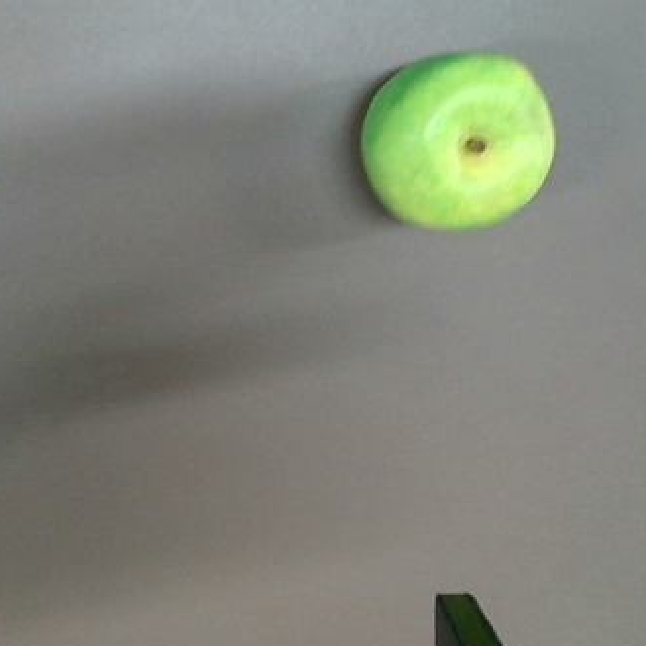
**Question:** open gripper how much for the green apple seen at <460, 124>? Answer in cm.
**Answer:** ~8.2 cm.

